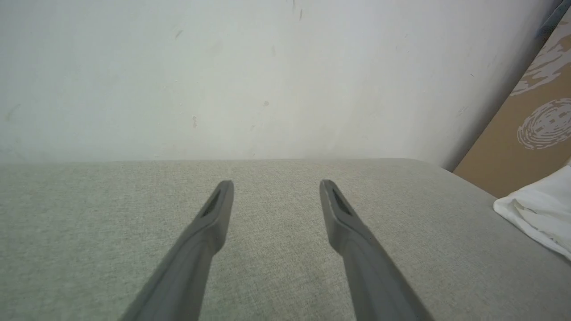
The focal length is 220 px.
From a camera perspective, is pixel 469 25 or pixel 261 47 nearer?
pixel 261 47

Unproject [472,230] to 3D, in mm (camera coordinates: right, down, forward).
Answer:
(222, 88, 250)

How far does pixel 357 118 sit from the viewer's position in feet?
1.814

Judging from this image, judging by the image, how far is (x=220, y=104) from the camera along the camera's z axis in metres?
0.385

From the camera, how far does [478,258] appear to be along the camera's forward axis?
0.207m

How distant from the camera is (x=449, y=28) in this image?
0.519 metres

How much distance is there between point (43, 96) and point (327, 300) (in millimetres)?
408

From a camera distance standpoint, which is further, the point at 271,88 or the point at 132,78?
the point at 271,88

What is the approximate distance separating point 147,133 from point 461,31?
0.759 meters

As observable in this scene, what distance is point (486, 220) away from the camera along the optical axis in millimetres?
276

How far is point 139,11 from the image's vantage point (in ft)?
0.889

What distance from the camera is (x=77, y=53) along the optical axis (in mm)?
265

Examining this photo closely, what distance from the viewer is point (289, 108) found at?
452 mm

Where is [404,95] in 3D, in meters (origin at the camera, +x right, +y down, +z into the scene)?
(0.323, -0.160, 0.581)

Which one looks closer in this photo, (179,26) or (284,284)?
(284,284)

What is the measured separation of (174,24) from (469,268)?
439 millimetres

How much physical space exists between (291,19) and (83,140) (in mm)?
376

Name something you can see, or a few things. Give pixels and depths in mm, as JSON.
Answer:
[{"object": "plain white wall", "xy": [232, 67], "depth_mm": 359}]
